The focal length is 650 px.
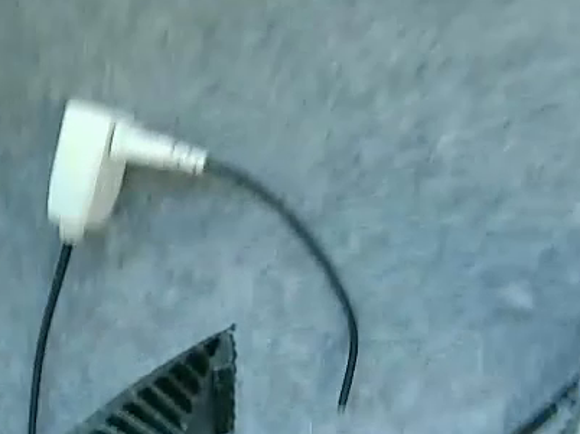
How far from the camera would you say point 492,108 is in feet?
0.85

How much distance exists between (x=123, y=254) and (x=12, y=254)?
61mm

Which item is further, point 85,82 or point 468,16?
point 85,82

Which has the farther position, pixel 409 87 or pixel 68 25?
pixel 68 25

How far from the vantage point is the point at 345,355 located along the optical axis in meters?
0.27

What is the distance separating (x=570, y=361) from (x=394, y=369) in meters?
0.07

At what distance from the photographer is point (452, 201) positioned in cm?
26.2

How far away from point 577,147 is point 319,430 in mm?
151

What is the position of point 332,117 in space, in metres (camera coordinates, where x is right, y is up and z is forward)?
(0.018, 0.041, 0.275)

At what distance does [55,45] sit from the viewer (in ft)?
1.01

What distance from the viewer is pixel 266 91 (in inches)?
11.12

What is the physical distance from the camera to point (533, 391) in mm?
251

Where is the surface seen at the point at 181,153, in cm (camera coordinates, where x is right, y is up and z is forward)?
(-4.6, 2.6, 27.4)

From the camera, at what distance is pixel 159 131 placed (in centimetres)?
29.5

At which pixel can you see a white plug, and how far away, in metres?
(88, 169), 0.266 metres

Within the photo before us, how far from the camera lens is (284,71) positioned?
28.1 cm

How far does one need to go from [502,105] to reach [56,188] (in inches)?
7.15
